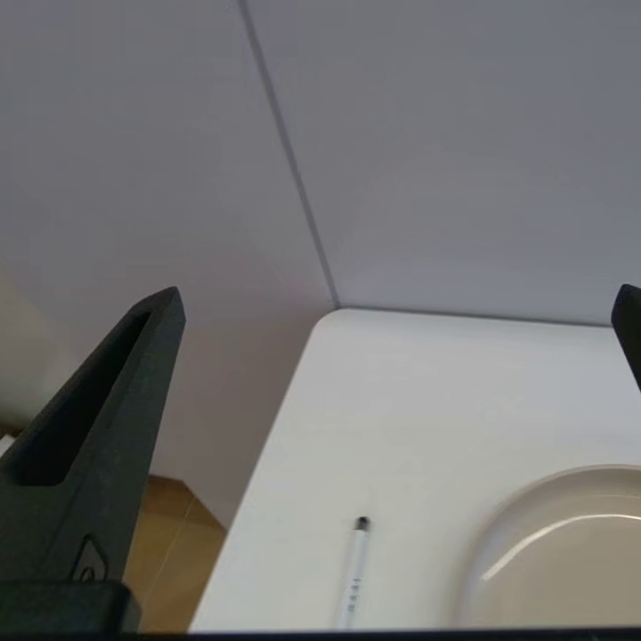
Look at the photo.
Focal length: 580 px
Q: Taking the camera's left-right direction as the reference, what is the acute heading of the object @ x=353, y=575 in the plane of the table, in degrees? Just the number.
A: 77
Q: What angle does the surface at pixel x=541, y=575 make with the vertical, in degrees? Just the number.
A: 84
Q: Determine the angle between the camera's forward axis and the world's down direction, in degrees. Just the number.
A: 46
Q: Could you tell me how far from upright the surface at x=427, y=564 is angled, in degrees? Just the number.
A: 90
